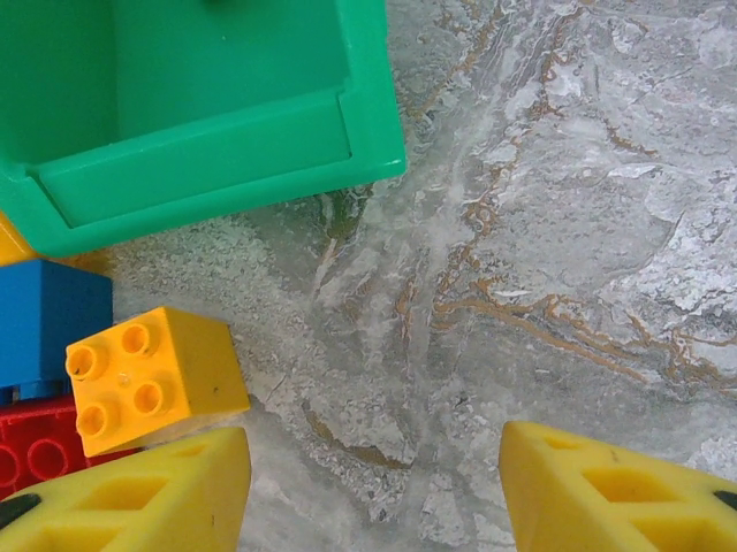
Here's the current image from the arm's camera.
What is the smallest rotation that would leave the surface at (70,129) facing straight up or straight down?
88°
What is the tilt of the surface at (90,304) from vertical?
2°
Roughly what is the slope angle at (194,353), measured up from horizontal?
90°
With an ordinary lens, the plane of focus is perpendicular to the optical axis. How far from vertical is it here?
74°
